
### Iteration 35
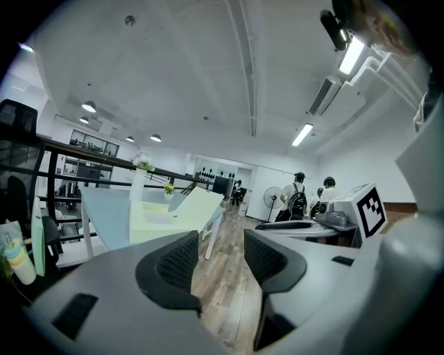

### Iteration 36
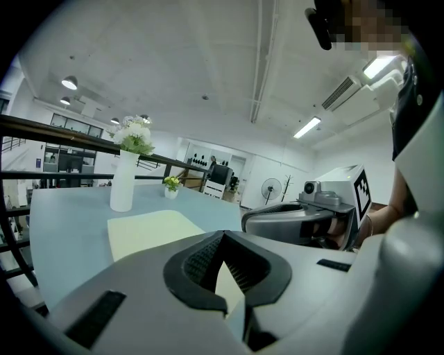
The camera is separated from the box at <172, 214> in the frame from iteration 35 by 0.65 m.
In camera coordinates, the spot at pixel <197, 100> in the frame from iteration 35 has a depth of 2.98 m.
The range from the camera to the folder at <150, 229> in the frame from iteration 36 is 0.26 m.
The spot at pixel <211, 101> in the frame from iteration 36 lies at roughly 3.31 m from the camera.
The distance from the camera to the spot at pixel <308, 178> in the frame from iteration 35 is 3.41 m.
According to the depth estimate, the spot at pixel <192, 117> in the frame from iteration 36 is 3.89 m from the camera.
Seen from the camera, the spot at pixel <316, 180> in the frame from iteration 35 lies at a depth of 3.31 m.
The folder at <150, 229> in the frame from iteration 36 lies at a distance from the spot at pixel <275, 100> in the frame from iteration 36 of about 3.66 m.
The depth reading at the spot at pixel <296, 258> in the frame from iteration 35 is 0.04 m.
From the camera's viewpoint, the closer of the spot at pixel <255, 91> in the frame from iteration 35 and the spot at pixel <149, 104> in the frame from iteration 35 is the spot at pixel <255, 91> in the frame from iteration 35.
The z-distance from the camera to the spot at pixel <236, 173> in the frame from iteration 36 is 4.71 m.
